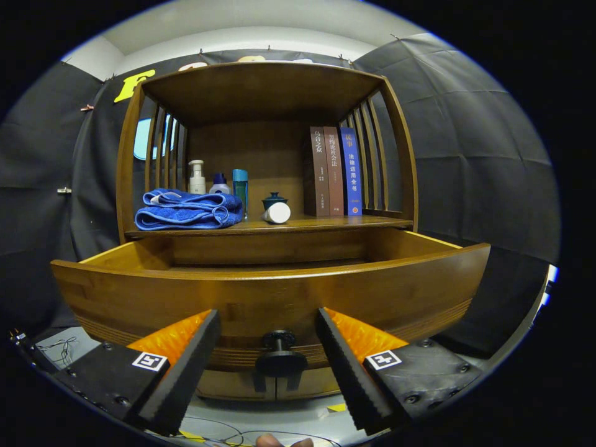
How far would I have to move to get from the spot at <336, 171> to the spot at <290, 113> in a straight line (centimetres)? Digits only.
27.7

Find which of the spot at <238, 108> and the spot at <172, 336> lies farther from the camera.
spot at <238, 108>

In terms of depth, which comes first from the camera: the spot at <368, 164> or the spot at <111, 185>?
spot at <368, 164>

